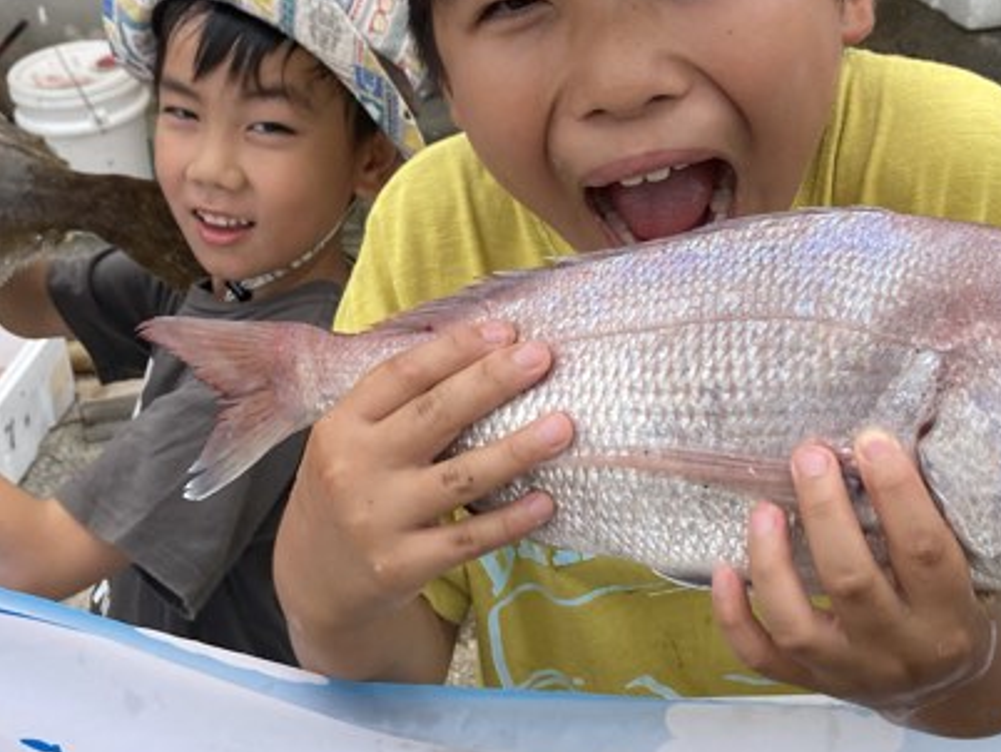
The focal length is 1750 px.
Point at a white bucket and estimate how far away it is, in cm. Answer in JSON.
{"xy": [83, 108], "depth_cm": 312.8}
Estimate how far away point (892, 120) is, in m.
1.305
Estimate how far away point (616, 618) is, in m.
1.383
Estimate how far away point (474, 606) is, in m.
1.426
